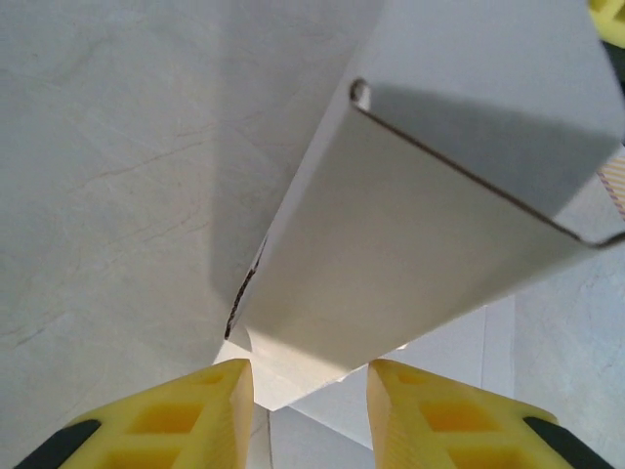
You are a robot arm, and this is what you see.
Compare pixel (26, 409) with the raised white thin-card paper box seen at (420, 254): which one is closer to the camera? The raised white thin-card paper box seen at (420, 254).
From where this photo was taken, how far away is pixel (174, 340)? A rough figure will do. Don't use digits. Fifteen centimetres.
How much distance separates the camera from pixel (68, 203)? A rough figure will do. Don't use digits. Fourteen centimetres.
How far is the raised white thin-card paper box seen at (420, 254) from pixel (93, 82)? A rough figure will do. Don't use digits. Seventeen centimetres.
Could you tell me how far apart pixel (174, 340) and pixel (26, 409) really are? A rough figure will do. Don't use digits. Five centimetres.
